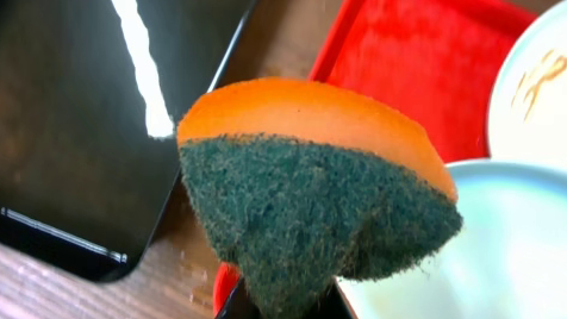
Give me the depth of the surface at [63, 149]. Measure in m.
0.269
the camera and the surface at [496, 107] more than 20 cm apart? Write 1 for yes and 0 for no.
1
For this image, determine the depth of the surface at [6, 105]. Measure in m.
0.268
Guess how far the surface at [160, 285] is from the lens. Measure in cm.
27.4
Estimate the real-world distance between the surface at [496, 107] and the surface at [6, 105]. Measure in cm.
34.0
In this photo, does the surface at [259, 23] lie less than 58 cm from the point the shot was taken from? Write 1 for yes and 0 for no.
1
